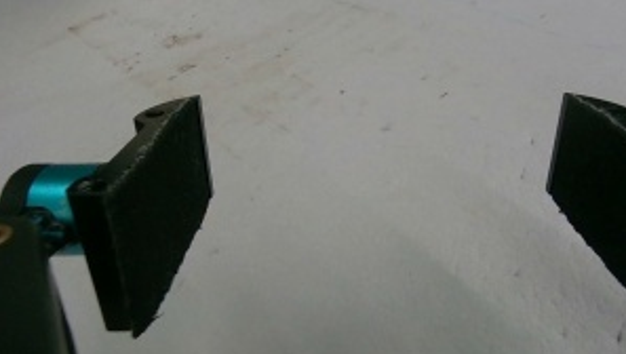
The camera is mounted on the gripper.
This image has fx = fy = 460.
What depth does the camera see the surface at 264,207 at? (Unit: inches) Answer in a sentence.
The distance between the lens and the surface at 264,207 is 6 inches.
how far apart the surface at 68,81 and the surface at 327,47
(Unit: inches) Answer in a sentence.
Measured in 3D, the distance from the surface at 68,81 to the surface at 327,47 is 5 inches.
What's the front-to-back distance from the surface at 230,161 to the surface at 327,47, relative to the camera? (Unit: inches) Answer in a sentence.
The surface at 327,47 sits deeper in the scene than the surface at 230,161, by 2 inches.
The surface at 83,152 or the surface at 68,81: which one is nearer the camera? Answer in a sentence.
Comparing the surface at 83,152 with the surface at 68,81, the nearer to the camera is the surface at 83,152.
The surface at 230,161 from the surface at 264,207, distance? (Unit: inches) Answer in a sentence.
The vector from the surface at 230,161 to the surface at 264,207 has a length of 1 inch.
